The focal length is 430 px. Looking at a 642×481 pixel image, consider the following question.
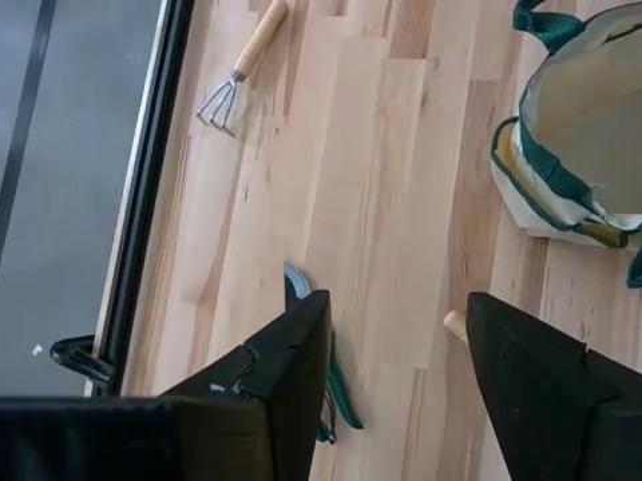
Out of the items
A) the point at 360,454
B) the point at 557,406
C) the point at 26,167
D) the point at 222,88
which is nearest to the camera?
the point at 557,406

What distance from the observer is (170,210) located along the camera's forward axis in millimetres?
492

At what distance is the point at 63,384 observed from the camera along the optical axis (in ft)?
5.230

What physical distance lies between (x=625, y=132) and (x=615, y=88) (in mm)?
47

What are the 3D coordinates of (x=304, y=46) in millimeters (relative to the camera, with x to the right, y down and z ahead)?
(-17, -207, 464)

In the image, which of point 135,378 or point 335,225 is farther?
point 135,378

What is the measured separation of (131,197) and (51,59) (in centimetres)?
168.5

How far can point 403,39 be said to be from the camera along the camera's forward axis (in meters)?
0.431

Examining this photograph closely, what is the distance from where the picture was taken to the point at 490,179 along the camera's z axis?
390mm

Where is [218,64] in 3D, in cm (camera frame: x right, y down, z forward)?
(-11.3, -19.6, 49.4)

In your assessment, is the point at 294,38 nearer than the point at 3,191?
Yes

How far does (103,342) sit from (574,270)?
47.7 cm

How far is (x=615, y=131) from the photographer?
36.1 cm

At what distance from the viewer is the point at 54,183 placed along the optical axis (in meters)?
1.718

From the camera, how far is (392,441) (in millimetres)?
392

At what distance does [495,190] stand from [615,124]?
11.9cm

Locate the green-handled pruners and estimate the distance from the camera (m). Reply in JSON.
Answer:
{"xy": [343, 392], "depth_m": 0.406}

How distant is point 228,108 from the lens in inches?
18.93
